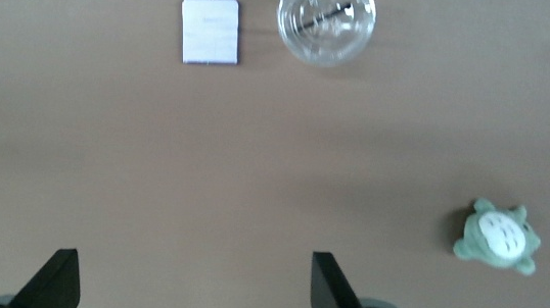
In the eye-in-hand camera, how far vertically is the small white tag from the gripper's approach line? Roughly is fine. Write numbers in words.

one hundred fifty millimetres up

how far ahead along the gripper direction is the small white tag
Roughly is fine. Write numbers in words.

three hundred ninety-three millimetres

